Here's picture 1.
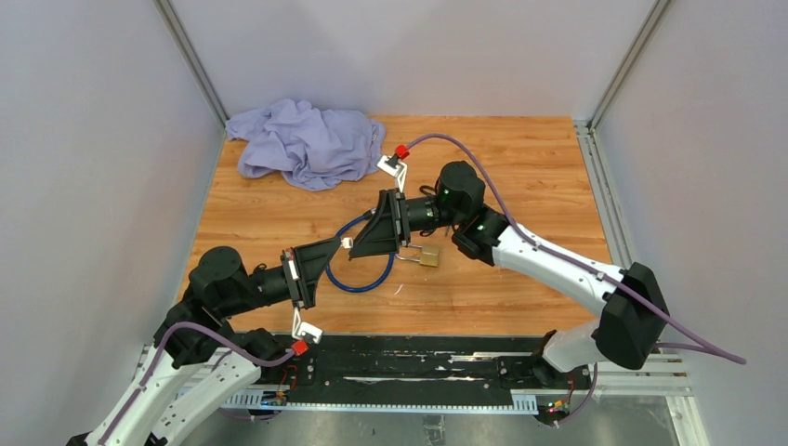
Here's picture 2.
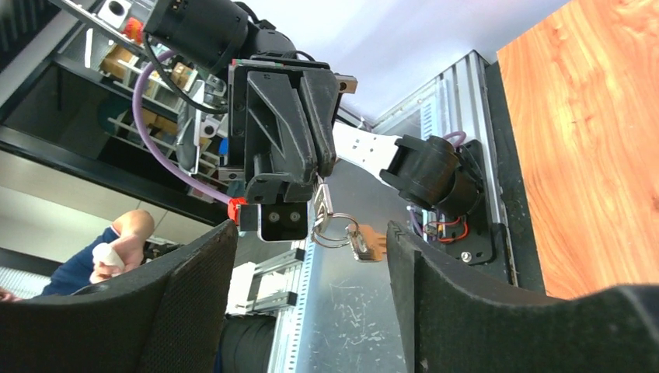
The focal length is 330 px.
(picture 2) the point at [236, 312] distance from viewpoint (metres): 0.962
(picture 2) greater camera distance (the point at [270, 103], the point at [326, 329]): point at [326, 329]
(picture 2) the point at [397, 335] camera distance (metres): 0.501
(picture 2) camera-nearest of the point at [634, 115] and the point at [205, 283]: point at [205, 283]
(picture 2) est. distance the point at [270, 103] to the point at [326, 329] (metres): 0.581
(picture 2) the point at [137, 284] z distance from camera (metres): 0.078
